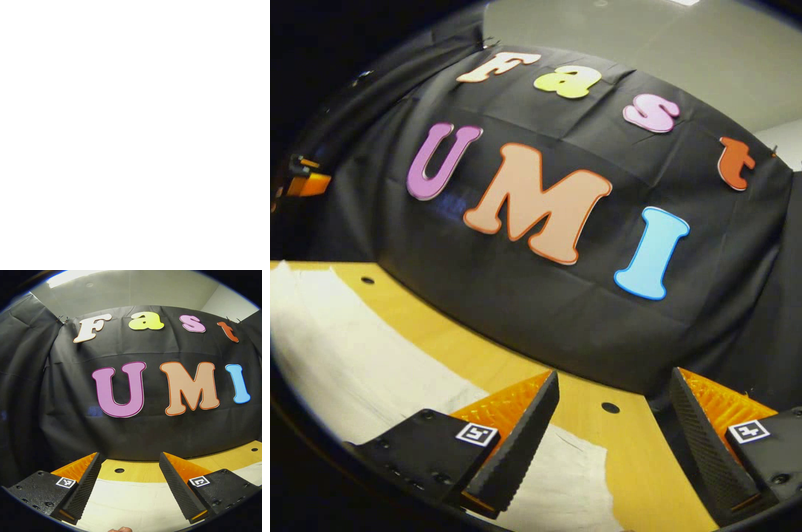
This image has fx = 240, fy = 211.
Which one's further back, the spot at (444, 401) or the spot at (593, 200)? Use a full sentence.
Ranking the spot at (444, 401) and the spot at (593, 200) by depth, the farther comes out as the spot at (593, 200).
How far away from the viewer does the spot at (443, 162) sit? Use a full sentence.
The spot at (443, 162) has a depth from the camera of 681 millimeters.
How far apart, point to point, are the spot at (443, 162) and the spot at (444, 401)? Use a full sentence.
The actual distance between the spot at (443, 162) and the spot at (444, 401) is close to 743 millimeters.
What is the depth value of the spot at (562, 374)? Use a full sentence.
Seen from the camera, the spot at (562, 374) lies at a depth of 708 millimeters.
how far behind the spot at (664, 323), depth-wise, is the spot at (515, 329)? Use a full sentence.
The depth of the spot at (515, 329) exceeds that of the spot at (664, 323) by 108 millimeters.
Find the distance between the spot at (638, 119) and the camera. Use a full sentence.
The range from the camera to the spot at (638, 119) is 583 millimeters.
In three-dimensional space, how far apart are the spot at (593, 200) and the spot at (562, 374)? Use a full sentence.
In the real scene, the spot at (593, 200) and the spot at (562, 374) are separated by 627 millimeters, point to point.
